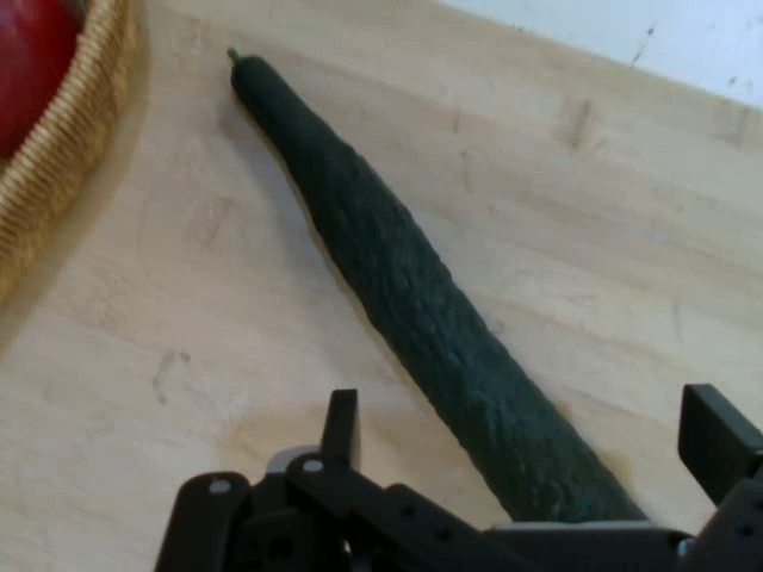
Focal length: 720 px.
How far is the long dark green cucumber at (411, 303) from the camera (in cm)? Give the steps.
Actual span ≈ 3.6 cm
Opposite edges: (377, 331), (449, 274)
Span in pixels = √((449 − 377)² + (331 − 274)²) = 92 px
Depth = focal length × actual span / span in pixels = 720 × 3.6 / 92 = 28.2 cm
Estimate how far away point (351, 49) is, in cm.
33.0
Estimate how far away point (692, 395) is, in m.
0.17
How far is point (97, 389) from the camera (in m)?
0.30
